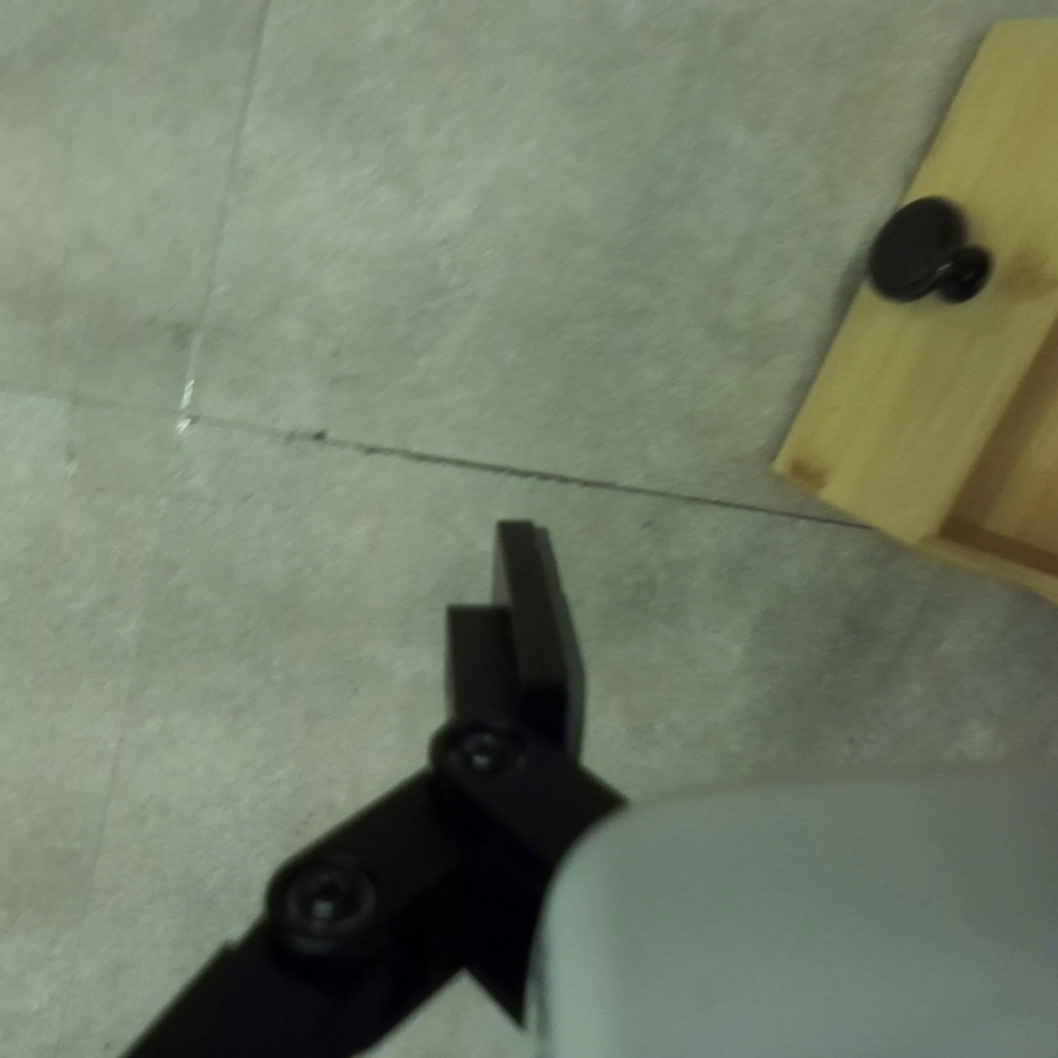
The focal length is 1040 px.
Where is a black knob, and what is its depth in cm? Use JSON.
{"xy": [923, 263], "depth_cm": 29.7}
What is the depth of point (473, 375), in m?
0.316
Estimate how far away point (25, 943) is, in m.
0.343
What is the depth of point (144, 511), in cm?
29.8
